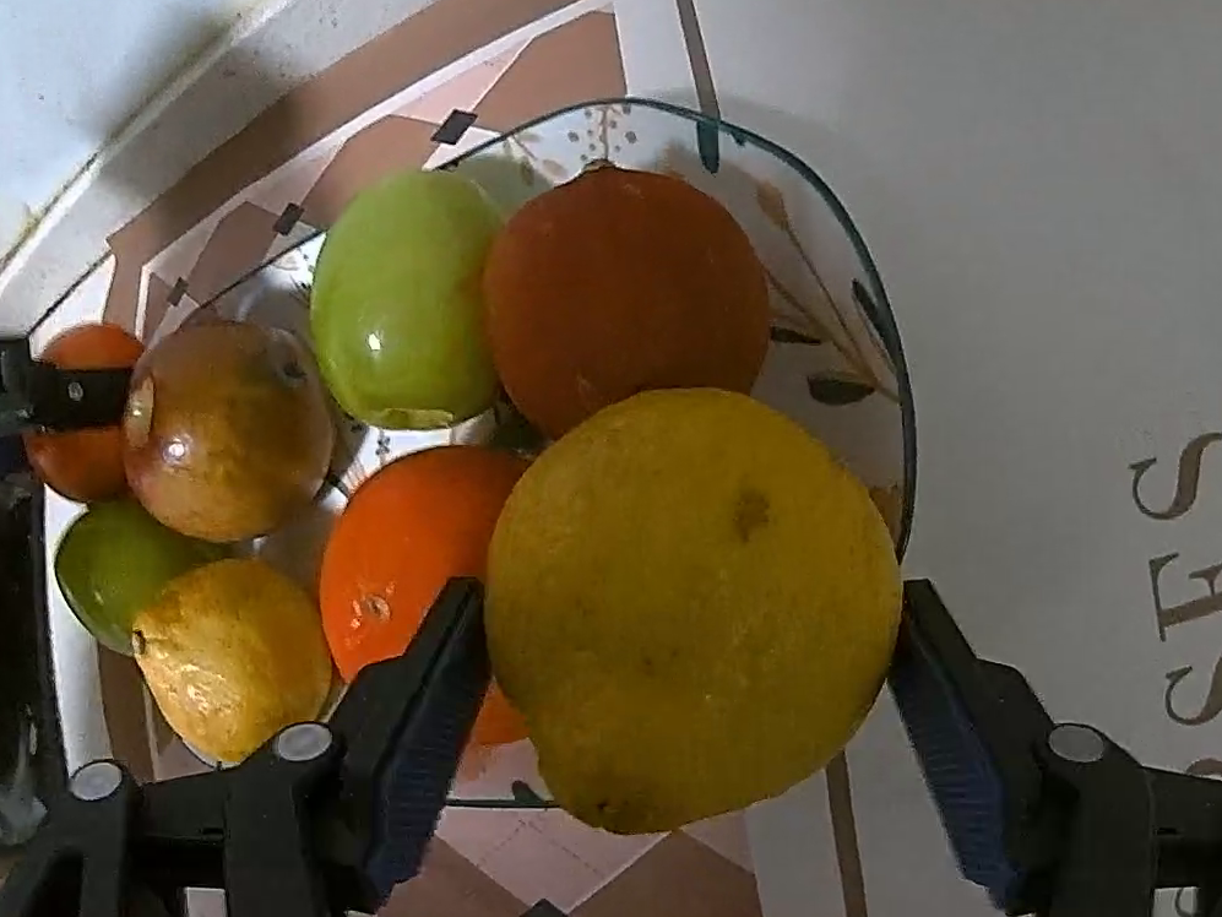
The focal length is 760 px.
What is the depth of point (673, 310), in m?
0.13
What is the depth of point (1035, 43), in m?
0.16
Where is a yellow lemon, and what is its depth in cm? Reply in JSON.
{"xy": [693, 608], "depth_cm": 8.4}
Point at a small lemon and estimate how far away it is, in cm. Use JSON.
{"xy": [233, 657], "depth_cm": 15.6}
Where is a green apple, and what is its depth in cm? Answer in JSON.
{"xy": [405, 302], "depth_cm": 15.2}
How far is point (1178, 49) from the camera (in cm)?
14.7
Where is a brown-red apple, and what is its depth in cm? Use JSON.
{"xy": [227, 430], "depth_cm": 17.0}
